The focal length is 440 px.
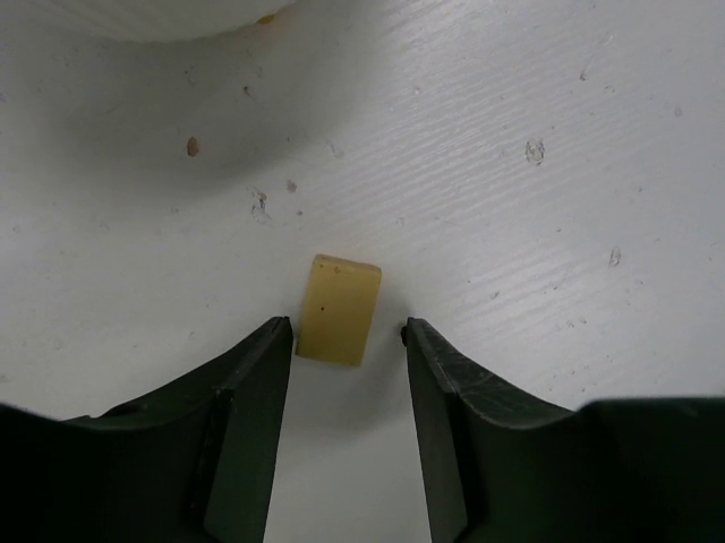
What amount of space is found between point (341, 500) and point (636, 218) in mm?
145

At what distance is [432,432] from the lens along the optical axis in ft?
0.32

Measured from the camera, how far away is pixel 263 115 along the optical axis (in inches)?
5.36

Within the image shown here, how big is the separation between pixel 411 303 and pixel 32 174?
12.8cm

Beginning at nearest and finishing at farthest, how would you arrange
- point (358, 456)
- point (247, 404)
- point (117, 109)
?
point (247, 404) < point (117, 109) < point (358, 456)

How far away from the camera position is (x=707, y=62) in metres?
0.14

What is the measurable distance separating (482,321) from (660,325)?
0.06 metres

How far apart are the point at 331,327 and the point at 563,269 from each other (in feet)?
0.26

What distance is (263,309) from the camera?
0.15 meters

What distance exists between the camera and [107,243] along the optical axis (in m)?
0.14

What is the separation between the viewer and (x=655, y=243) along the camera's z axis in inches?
5.85

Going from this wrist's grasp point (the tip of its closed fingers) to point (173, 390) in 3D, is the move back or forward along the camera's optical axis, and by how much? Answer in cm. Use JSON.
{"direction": "back", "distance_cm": 6.4}

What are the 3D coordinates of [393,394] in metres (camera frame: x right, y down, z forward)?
(0.010, 0.041, 0.158)

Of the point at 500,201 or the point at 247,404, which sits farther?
the point at 500,201

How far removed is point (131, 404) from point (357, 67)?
0.11 metres

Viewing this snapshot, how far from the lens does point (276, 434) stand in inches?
5.00

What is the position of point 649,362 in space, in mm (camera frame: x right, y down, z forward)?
(102, 30, 158)

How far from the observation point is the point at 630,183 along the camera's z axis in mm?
144

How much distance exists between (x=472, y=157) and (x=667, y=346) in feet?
0.32

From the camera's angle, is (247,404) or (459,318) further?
(459,318)

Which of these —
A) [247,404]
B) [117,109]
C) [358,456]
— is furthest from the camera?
[358,456]

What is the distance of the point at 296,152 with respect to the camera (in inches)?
5.46

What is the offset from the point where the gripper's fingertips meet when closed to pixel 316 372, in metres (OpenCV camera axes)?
(-0.011, 0.017, 0.005)

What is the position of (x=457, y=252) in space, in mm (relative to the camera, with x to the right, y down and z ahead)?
(30, -8, 147)

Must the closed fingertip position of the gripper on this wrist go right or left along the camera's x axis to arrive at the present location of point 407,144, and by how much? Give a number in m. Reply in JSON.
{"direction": "right", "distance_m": 0.019}

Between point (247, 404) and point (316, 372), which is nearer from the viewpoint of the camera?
point (247, 404)

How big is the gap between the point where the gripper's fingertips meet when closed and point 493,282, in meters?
0.05
